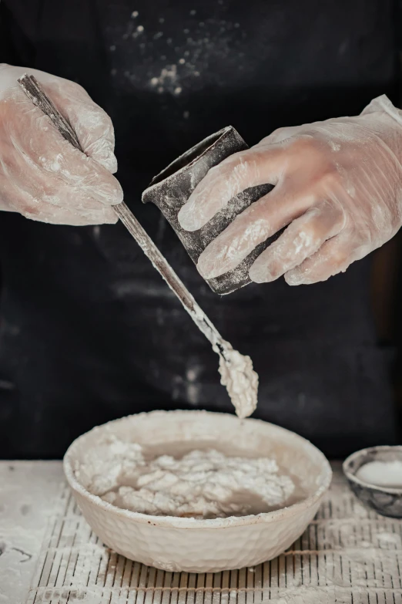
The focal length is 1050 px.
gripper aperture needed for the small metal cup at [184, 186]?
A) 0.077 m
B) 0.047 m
A

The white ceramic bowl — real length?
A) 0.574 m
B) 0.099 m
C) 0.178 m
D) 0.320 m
C

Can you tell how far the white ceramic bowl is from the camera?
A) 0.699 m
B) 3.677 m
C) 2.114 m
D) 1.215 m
A

